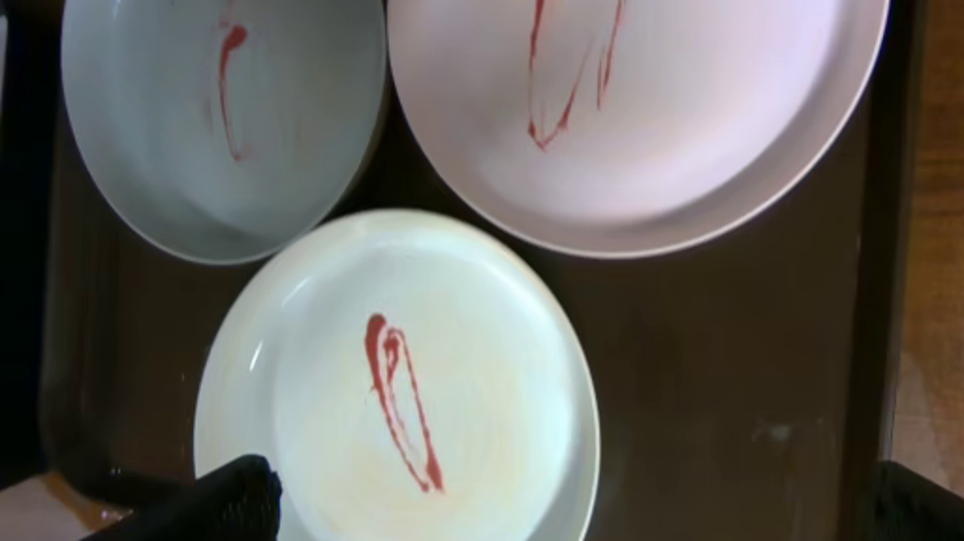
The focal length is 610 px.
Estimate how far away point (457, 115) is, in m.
0.260
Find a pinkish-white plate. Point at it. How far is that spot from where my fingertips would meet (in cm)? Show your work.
Where the fingertips would meet: pixel (564, 490), depth ~ 9.5 cm
Pinkish-white plate: pixel (684, 100), depth ~ 24.3 cm
Ahead = object depth - fingertip depth = 24.3 - 9.5 = 14.8 cm
Right of the fingertips ~ 4.8 cm
Down from the fingertips ~ -10.1 cm
Total distance = sqrt(ahead**2 + right**2 + down**2) = sqrt(14.8**2 + 4.8**2 + (-10.1)**2) = 18.5 cm
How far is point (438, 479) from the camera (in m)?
0.270
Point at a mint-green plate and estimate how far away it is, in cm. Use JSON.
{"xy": [194, 100], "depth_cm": 30.9}
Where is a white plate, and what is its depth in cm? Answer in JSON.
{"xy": [421, 421], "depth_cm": 27.4}
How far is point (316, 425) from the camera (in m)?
0.288
